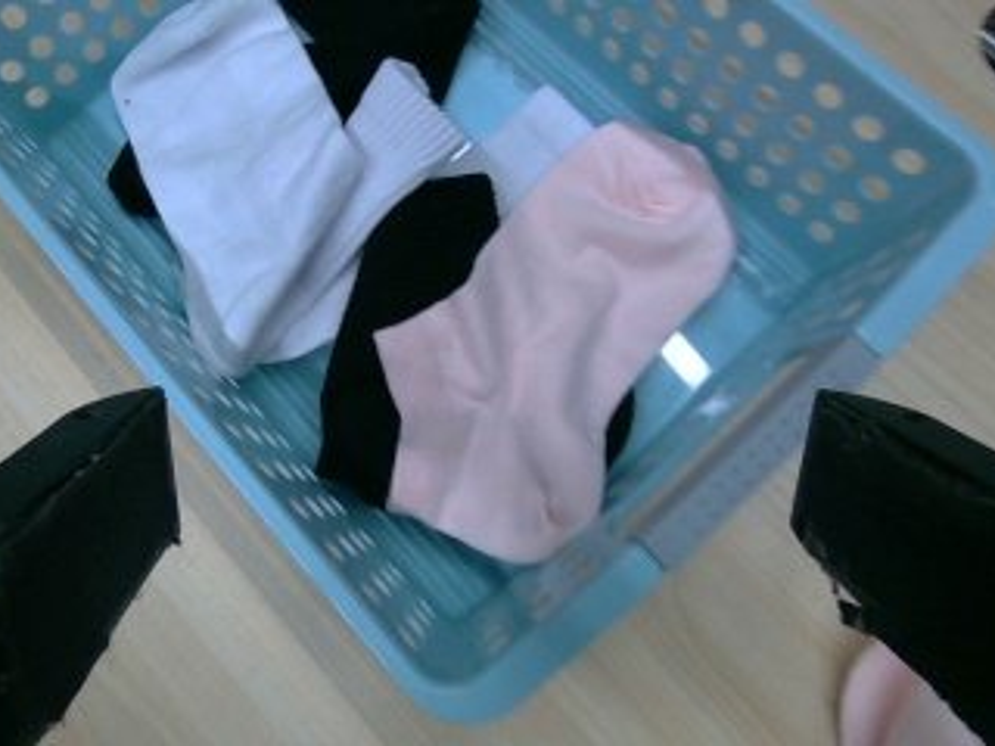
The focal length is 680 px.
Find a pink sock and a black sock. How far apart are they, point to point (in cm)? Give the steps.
Pink sock: pixel (514, 365), depth ≈ 23.3 cm
Black sock: pixel (427, 240), depth ≈ 24.2 cm
Offset across the image ≈ 5.4 cm
Depth offset = 24.2 - 23.3 = 0.9 cm
Straight-line distance = √(offset across the image² + depth offset²) = √(5.4² + 0.9²) = 5.5 cm
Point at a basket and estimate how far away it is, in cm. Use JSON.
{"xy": [869, 188], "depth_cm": 21.2}
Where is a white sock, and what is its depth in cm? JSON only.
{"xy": [250, 160], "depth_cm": 25.5}
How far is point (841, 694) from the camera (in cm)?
23.1
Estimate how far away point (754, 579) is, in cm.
24.0
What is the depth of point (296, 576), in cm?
25.0
